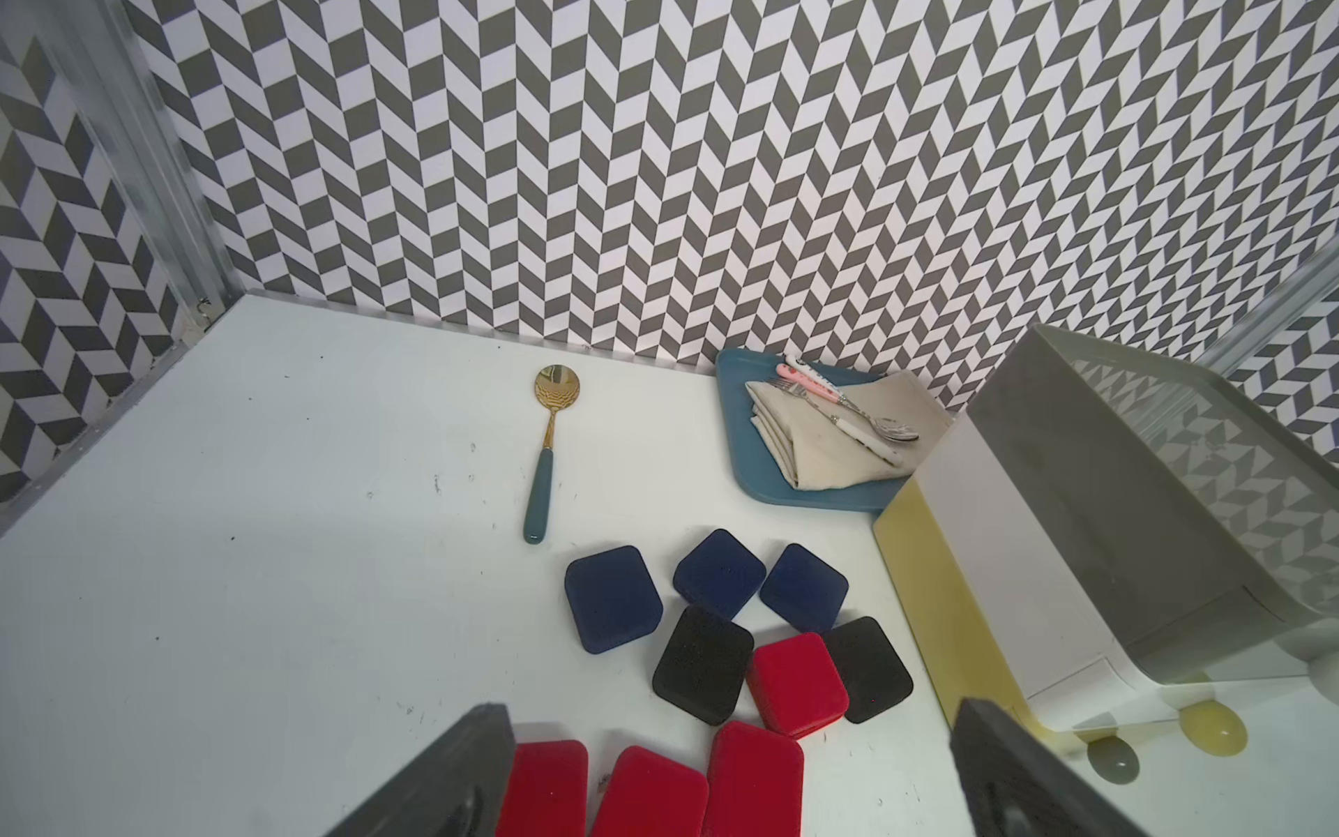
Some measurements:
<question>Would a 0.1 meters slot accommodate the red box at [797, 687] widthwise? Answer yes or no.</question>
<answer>Yes</answer>
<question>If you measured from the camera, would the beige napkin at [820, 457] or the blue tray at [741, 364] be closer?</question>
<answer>The beige napkin</answer>
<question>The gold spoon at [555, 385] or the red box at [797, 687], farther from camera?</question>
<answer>The gold spoon</answer>
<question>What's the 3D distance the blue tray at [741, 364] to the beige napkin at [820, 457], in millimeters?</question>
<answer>~153 millimeters</answer>
